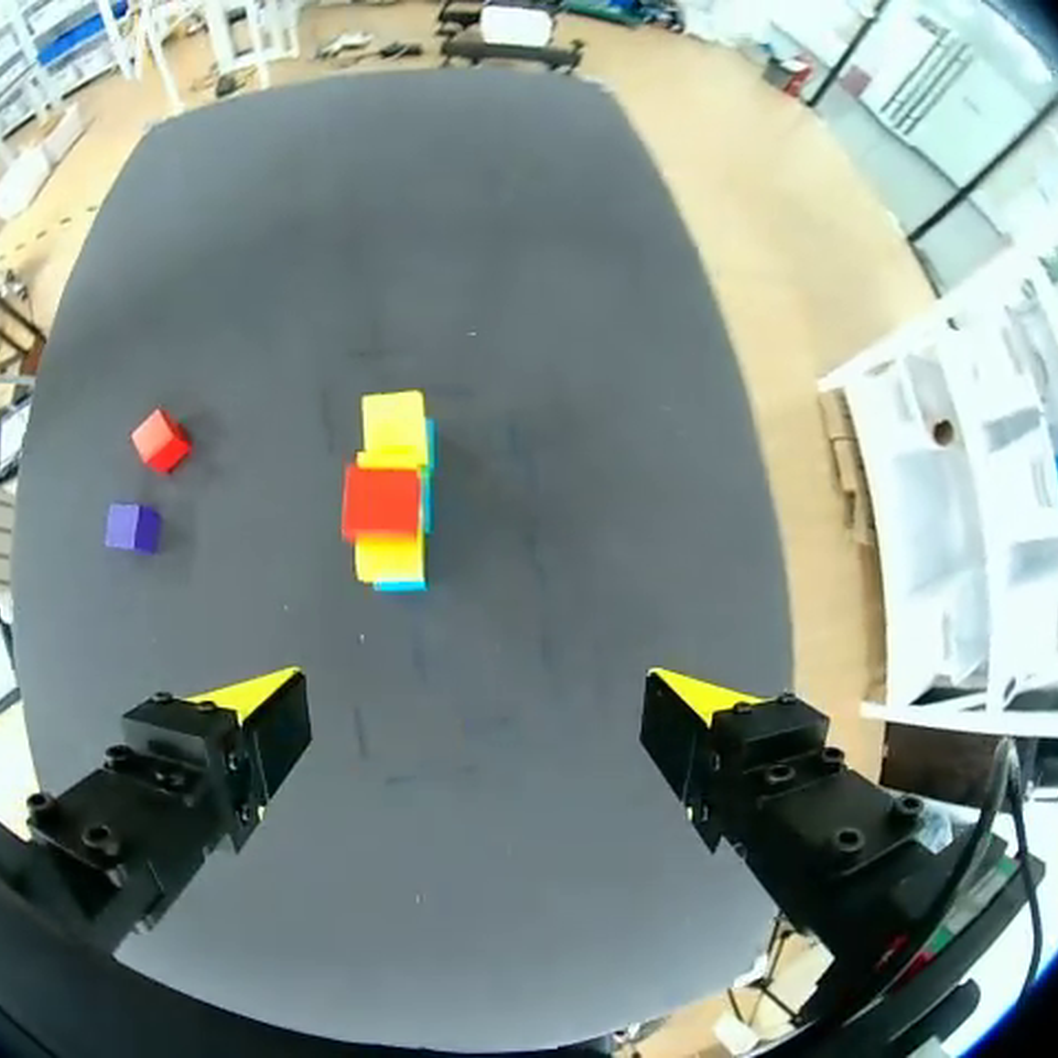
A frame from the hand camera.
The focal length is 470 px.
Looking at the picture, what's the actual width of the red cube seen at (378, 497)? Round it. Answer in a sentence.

The width of the red cube seen at (378, 497) is 3 centimeters.

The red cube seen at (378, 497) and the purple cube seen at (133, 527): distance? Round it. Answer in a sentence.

Measured in 3D, the distance from the red cube seen at (378, 497) to the purple cube seen at (133, 527) is 21 centimeters.

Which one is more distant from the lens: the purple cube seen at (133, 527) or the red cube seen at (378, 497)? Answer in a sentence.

Of the purple cube seen at (133, 527) and the red cube seen at (378, 497), the more remote from the camera is the purple cube.

